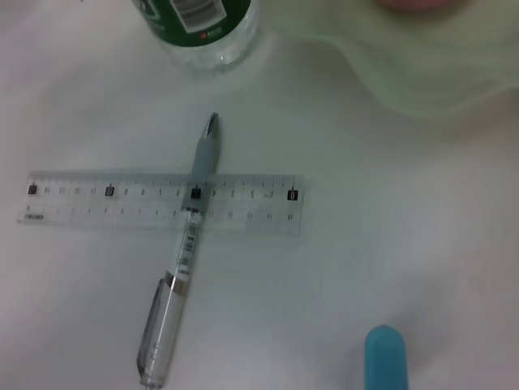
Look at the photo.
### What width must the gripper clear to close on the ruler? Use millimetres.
30 millimeters

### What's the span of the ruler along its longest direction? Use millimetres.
155 millimeters

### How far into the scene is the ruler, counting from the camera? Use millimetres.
253 millimeters

